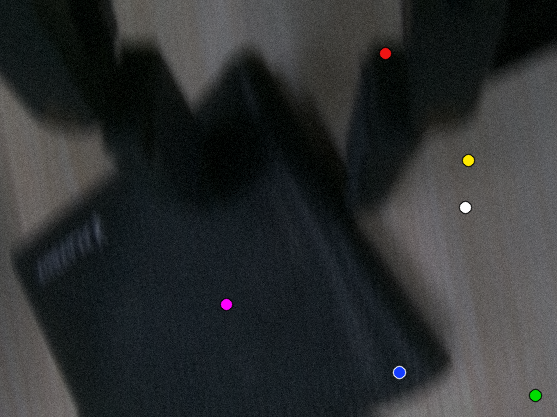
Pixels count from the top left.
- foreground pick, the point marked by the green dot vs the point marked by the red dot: The point marked by the red dot
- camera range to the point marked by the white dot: 9.4 centimetres
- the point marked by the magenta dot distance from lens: 11.0 centimetres
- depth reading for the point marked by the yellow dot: 9.3 centimetres
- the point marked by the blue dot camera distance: 8.8 centimetres
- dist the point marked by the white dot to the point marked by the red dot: 4.8 centimetres
